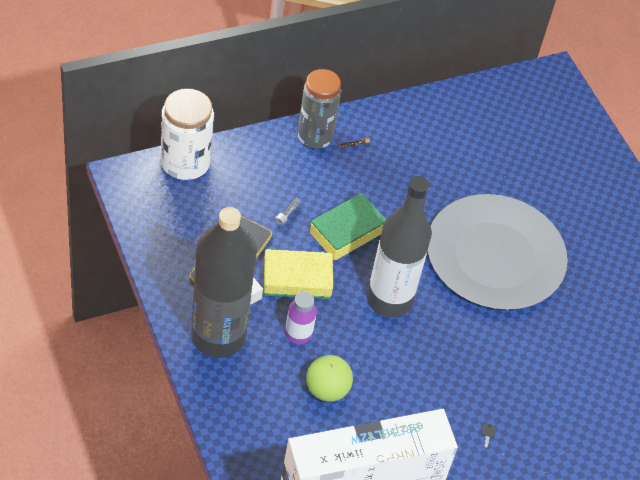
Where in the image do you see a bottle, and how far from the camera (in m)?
[301, 318], 2.303 m

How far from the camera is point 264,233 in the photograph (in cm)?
247.0

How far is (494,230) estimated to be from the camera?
2.53 meters

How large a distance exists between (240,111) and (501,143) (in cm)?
48.0

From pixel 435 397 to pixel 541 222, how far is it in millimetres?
401

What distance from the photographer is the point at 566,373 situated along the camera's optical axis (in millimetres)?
2379

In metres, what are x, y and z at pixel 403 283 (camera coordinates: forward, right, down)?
(2.330, 0.131, 0.068)

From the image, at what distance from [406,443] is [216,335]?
43.4 cm

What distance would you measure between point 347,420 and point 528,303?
0.38 m

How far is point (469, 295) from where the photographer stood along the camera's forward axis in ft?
7.97

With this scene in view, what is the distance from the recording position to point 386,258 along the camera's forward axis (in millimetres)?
2295

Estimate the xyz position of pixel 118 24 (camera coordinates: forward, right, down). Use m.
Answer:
(3.585, -0.487, -0.521)

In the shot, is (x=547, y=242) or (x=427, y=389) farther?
(x=547, y=242)

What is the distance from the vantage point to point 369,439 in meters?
1.96

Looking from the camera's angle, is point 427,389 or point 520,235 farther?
point 520,235

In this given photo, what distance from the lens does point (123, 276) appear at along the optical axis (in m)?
3.00

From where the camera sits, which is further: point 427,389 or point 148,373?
point 148,373

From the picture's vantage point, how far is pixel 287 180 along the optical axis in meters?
2.55
